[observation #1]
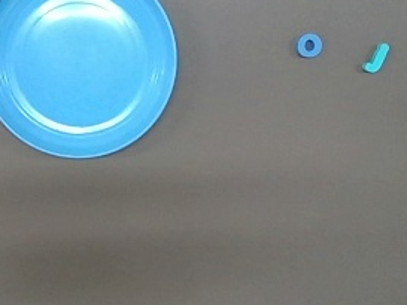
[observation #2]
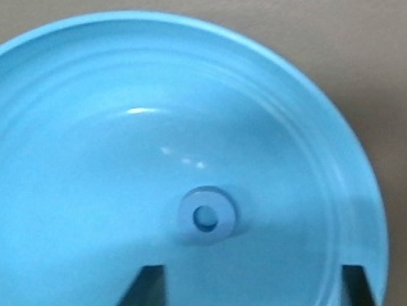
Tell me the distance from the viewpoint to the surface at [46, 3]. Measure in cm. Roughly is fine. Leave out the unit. 21
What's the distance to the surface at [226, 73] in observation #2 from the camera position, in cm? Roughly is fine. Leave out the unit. 20
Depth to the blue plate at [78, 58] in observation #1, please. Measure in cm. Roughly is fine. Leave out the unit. 57
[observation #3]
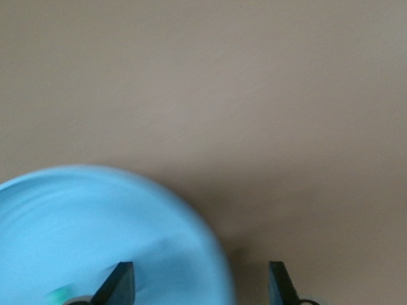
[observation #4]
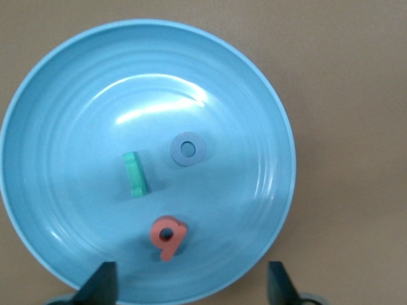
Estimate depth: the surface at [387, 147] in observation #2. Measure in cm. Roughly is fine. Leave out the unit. 21
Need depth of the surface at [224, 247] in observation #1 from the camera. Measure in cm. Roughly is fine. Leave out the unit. 64
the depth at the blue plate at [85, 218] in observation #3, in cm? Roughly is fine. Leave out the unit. 21
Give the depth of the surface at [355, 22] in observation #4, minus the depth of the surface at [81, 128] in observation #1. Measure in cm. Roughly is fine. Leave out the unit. -37
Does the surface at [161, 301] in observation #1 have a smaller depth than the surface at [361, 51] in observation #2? No
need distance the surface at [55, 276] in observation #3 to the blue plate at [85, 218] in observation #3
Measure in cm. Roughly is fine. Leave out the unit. 5
